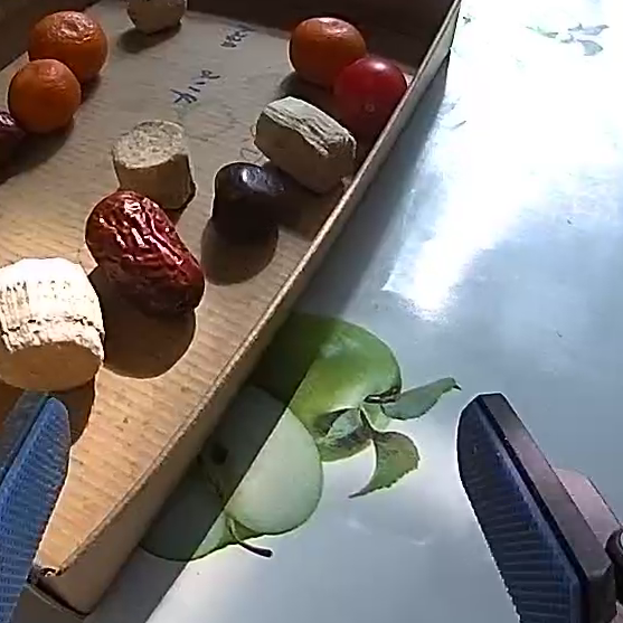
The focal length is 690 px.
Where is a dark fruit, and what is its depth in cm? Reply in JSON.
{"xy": [248, 191], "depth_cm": 22.6}
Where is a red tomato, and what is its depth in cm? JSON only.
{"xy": [367, 91], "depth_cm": 26.0}
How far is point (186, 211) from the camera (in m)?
0.244
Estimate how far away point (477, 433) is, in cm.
10.5
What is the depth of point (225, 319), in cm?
21.1
